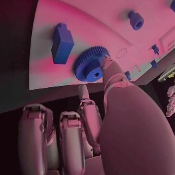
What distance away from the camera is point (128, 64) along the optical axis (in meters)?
0.209

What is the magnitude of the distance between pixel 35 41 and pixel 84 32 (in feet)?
0.168

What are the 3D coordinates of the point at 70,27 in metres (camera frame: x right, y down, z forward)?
(-0.019, -0.048, 0.085)

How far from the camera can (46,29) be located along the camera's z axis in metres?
0.077

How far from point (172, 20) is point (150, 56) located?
117 mm

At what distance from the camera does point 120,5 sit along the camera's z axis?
0.239 ft

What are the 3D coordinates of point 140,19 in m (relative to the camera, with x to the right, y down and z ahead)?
(0.047, -0.056, 0.069)

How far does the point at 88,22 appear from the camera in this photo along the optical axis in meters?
0.088

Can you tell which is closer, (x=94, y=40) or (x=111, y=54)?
(x=94, y=40)

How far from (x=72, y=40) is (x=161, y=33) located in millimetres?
188

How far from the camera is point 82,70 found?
133 millimetres

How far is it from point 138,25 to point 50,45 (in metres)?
0.094

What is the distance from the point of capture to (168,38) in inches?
5.81

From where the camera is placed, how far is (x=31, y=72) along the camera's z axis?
4.26 inches

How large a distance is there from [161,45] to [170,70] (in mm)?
1573

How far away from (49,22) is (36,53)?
3.2cm

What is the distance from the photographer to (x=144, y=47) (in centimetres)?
16.8

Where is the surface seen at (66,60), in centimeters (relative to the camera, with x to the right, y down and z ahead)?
(-2.0, -2.0, 8.5)

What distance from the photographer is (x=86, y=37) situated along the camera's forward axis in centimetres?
10.3
